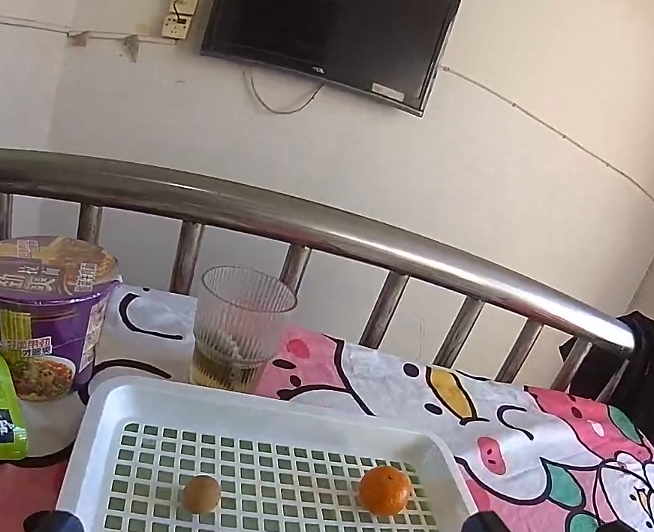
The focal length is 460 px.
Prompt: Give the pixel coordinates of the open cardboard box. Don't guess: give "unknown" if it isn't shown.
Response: unknown

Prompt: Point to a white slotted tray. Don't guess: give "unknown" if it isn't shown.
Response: (248,403)

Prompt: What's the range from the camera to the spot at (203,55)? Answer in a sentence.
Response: The spot at (203,55) appears at a camera distance of 56.2 inches.

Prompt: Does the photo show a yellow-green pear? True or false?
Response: False.

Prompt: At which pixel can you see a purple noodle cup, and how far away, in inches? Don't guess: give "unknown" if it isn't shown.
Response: (42,316), 11.3 inches

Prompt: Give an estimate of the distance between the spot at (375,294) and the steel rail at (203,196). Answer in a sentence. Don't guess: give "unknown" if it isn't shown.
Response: distance from the spot at (375,294) to the steel rail at (203,196) is roughly 51.9 inches

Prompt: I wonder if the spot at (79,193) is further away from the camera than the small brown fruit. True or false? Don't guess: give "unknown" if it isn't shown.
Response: True.

